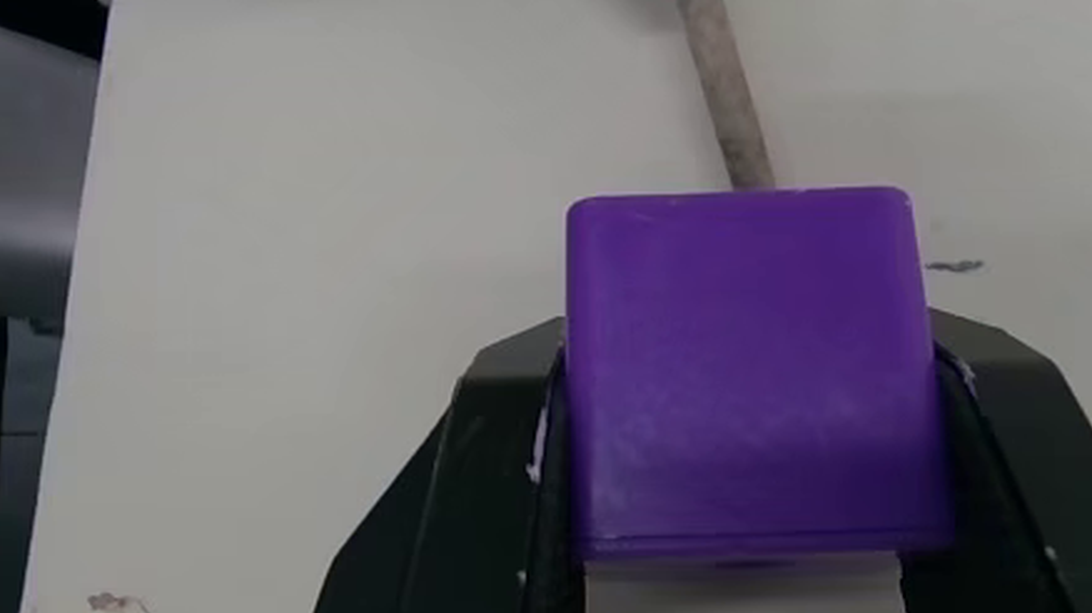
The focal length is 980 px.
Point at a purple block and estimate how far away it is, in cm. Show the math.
Position in the image: (749, 365)
Endpoints: (566, 382), (930, 368)
Size in pixels = √((930 − 566)² + (382 − 368)²) = 364 px
Real size ≈ 2.8 cm
Depth = focal length × real size ÷ size in pixels = 980 × 2.8 ÷ 364 = 7.5 cm
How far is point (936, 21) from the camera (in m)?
0.121
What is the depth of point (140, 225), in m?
0.120
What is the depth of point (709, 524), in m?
0.072
